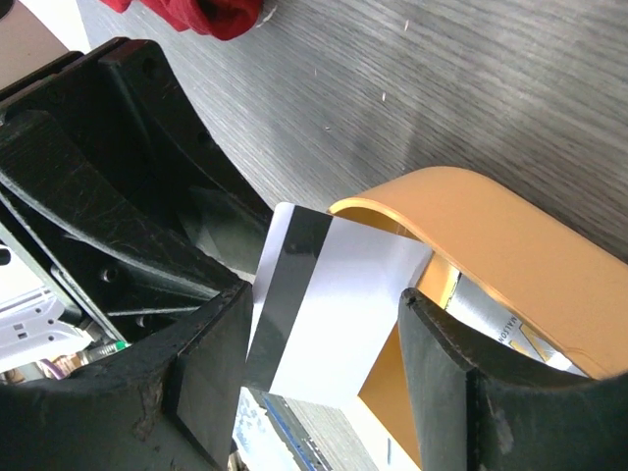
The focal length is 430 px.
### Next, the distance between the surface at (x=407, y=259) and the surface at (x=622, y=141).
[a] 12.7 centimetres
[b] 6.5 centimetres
b

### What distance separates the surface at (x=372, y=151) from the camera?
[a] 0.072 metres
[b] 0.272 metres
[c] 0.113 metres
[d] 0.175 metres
d

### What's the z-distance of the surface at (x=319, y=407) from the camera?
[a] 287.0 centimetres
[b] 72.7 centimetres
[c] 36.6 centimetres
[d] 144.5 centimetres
c

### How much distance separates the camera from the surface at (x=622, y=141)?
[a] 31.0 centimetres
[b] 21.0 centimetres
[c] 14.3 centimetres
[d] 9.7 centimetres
d

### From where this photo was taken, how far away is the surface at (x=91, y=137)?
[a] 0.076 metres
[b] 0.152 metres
b

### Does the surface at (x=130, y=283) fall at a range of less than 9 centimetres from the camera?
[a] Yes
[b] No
b

